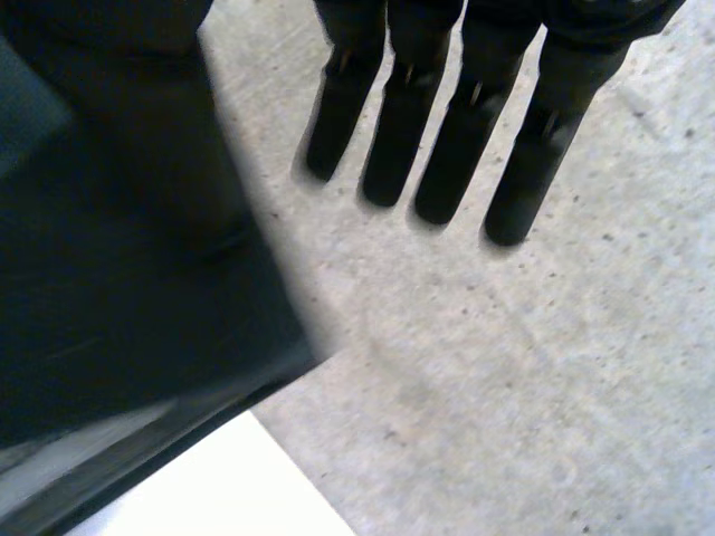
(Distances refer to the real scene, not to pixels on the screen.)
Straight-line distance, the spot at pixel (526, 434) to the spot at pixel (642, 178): 32.3 cm.
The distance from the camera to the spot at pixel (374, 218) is 50.1 cm.
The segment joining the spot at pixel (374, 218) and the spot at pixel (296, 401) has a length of 22.7 cm.
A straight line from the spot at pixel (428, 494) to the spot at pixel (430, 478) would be 1.8 cm long.
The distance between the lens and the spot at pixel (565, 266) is 50.0 cm.
